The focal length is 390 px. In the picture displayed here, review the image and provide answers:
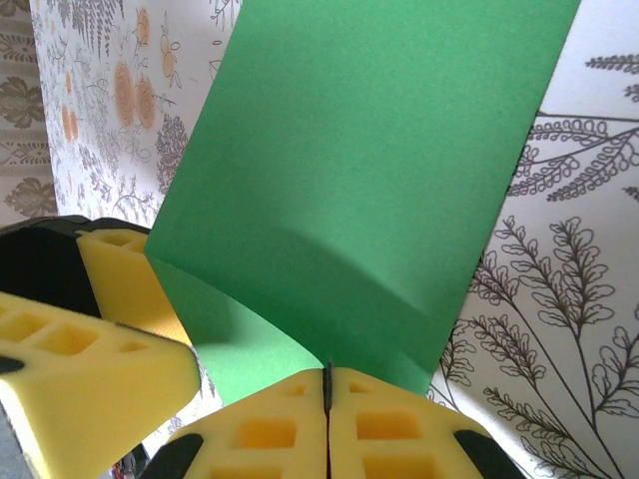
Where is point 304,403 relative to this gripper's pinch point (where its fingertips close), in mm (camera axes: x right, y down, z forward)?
(-5, -5, -21)

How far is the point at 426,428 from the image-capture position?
0.212ft

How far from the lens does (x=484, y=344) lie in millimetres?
87

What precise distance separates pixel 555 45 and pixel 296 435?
0.081 metres

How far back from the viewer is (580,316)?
7.2cm

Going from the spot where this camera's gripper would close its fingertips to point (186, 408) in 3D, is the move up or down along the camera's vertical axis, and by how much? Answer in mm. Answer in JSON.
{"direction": "down", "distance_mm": 76}

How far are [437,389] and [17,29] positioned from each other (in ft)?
2.197

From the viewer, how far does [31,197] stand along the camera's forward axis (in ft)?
1.920

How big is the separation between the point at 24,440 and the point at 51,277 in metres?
0.079

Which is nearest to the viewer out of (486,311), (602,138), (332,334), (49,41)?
(602,138)

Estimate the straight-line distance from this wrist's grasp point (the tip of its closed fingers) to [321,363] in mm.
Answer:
20

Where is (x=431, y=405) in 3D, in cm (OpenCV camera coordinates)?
(2.0, 3.1, 7.1)

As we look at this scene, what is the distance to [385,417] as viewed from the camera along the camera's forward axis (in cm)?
7.1

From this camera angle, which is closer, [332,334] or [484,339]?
[484,339]

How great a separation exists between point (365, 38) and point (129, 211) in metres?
0.242

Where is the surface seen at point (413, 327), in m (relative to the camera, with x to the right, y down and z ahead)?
(0.023, 0.022, 0.099)

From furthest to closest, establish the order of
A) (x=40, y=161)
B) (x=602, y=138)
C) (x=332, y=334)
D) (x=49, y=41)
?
1. (x=40, y=161)
2. (x=49, y=41)
3. (x=332, y=334)
4. (x=602, y=138)

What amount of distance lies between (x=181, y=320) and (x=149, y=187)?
0.143 m

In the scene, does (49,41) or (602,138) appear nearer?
(602,138)

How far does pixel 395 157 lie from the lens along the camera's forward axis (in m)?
0.093

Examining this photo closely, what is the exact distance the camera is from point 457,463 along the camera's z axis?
0.180 feet

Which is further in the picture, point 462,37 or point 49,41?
point 49,41

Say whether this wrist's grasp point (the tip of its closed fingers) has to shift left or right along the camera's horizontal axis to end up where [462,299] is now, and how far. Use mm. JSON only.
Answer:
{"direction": "right", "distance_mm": 31}

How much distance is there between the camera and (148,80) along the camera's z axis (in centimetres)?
21.5

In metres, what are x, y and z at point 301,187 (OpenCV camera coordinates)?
(-0.006, -0.015, 0.112)

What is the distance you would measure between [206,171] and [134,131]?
0.153 metres

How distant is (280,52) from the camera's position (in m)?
0.113
